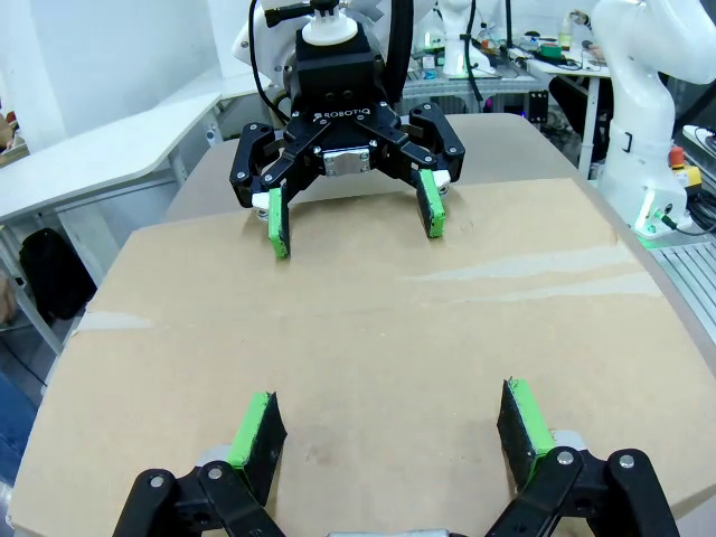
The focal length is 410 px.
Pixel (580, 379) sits 5.8 in from the camera.
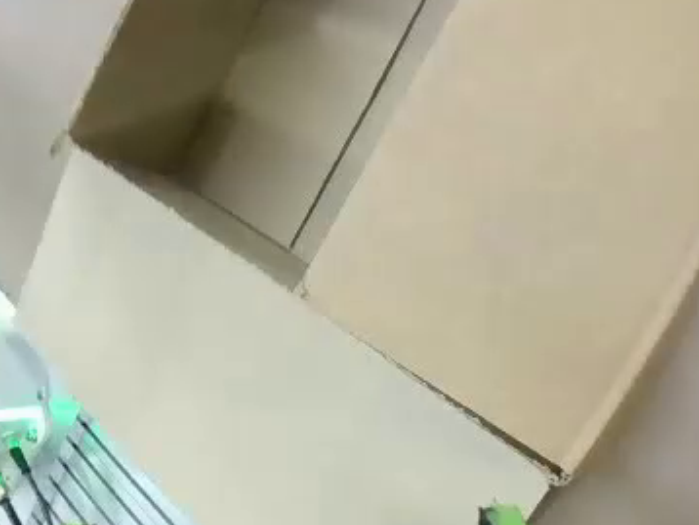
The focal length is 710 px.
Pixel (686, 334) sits 12.9 in from the camera.
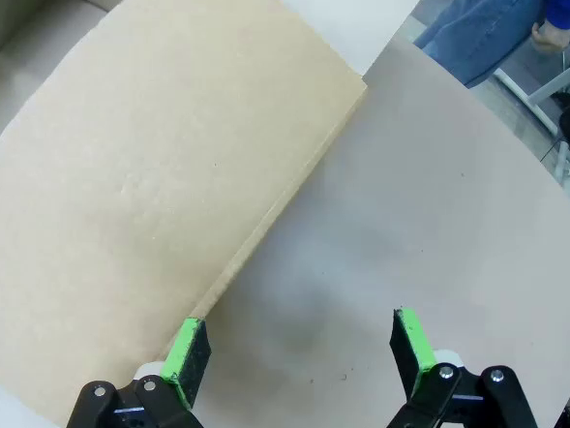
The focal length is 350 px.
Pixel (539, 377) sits 10.8 in from the camera.
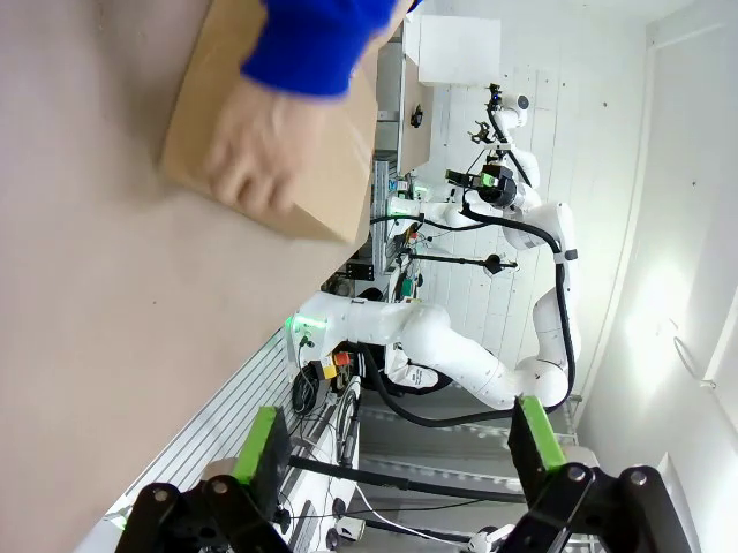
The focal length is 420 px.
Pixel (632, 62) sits 94.1 in from the camera.
